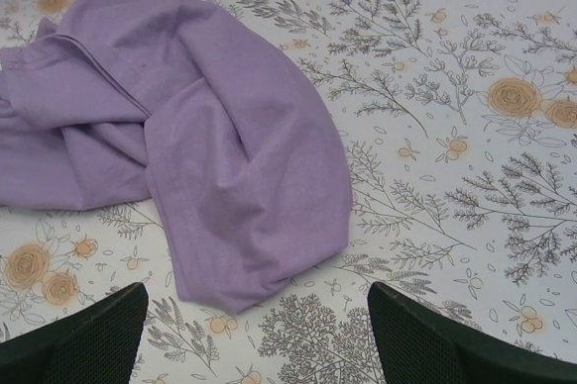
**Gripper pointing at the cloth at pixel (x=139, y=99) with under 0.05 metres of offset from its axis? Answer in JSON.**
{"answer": false}

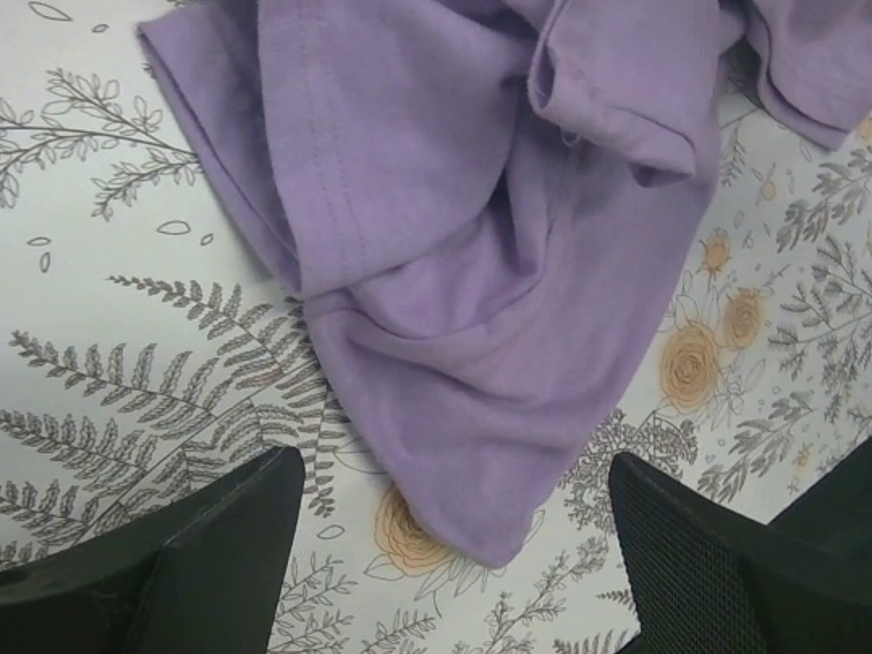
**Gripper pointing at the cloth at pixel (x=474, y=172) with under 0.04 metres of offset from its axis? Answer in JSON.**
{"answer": true}

